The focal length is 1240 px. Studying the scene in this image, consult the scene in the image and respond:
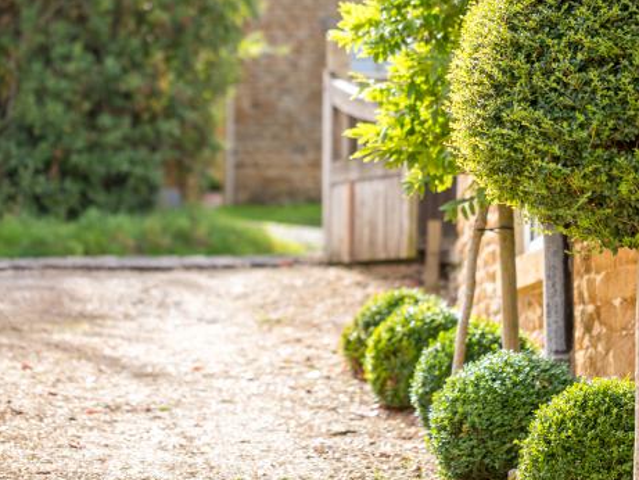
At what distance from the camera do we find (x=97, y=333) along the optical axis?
853 centimetres

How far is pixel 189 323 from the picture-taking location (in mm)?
9213

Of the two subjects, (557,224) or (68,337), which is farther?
(68,337)

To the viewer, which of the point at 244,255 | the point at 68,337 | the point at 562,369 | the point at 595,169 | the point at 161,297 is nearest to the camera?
the point at 595,169

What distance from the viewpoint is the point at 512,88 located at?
373cm

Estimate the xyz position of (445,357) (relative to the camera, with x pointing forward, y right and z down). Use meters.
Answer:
(6.01, 0.60, 0.56)

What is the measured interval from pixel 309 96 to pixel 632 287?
14415 millimetres

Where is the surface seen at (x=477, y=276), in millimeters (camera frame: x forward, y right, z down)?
(7812, 986, 228)

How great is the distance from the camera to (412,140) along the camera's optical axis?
569 cm

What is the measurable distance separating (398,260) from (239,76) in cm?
451

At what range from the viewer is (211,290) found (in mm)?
10517

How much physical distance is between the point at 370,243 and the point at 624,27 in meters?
7.39

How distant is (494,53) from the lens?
3.79 m

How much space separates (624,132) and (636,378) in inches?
32.0

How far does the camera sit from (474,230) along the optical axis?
5.78m

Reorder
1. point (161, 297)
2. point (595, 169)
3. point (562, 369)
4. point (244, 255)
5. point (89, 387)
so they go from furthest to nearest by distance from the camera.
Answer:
point (244, 255) → point (161, 297) → point (89, 387) → point (562, 369) → point (595, 169)

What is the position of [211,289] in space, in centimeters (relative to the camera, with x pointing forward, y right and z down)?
(1058, -92, 42)

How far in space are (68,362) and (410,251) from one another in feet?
12.8

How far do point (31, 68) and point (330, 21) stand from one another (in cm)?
722

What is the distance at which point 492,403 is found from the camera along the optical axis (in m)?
5.07

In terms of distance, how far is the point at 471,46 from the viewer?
154 inches

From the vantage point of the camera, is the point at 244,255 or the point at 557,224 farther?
the point at 244,255

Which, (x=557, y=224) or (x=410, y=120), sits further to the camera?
(x=410, y=120)
